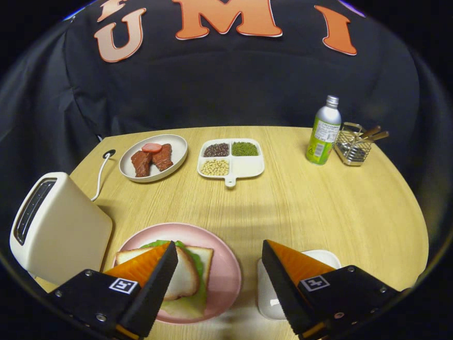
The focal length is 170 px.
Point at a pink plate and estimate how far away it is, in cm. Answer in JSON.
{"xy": [229, 272], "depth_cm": 21.3}
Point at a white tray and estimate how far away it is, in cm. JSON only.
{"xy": [270, 296], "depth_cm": 17.7}
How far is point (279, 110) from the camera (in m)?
0.584
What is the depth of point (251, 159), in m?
0.412
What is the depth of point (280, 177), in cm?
37.8
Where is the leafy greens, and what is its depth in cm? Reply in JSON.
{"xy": [196, 261], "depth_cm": 21.8}
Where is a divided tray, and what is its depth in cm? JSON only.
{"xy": [248, 166], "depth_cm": 39.6}
